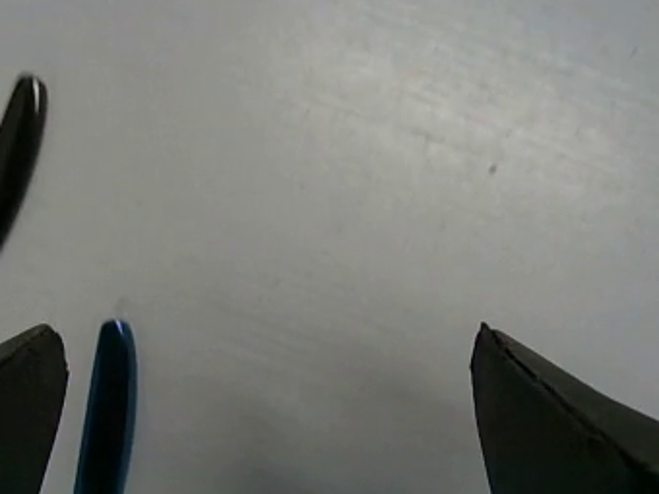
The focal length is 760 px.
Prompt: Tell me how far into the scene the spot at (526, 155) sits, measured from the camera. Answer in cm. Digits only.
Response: 25.7

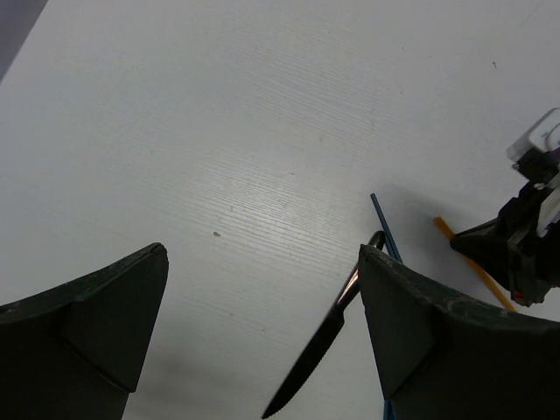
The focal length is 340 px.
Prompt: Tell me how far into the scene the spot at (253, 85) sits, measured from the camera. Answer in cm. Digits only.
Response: 37.8

